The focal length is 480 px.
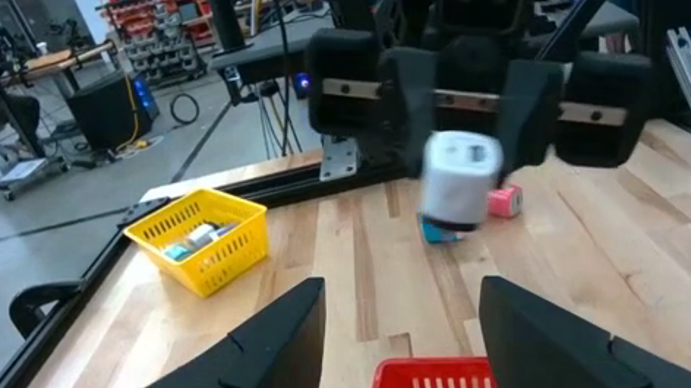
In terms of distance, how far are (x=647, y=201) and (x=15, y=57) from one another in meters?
4.633

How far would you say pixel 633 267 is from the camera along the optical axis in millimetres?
368

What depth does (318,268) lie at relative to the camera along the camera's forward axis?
482 mm

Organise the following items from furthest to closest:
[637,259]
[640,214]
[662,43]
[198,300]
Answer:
[662,43] → [198,300] → [640,214] → [637,259]

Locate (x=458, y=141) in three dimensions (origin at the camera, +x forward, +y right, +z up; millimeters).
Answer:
(202, 49, 22)

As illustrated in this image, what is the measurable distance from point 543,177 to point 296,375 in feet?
1.657

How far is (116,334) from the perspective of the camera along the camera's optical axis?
472 millimetres

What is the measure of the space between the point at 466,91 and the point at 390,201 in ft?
1.030

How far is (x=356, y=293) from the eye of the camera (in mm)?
432

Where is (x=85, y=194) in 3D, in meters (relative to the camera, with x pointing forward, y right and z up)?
(3.547, -1.912, -0.002)

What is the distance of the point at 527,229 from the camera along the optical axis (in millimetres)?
450

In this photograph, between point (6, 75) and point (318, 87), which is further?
point (6, 75)

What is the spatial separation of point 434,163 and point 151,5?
5.707 metres

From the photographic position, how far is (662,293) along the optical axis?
33.7 cm

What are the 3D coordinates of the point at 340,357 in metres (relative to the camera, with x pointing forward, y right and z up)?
(0.368, -0.004, -0.129)

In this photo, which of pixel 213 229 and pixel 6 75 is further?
pixel 6 75

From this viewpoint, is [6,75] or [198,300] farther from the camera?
[6,75]

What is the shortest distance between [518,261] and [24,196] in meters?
4.447

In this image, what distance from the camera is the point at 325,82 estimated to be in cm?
28.2

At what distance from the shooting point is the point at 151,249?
499 millimetres

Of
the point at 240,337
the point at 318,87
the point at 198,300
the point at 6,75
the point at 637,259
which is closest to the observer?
the point at 240,337

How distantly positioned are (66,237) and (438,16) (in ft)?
10.736

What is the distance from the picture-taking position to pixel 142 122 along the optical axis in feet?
14.041
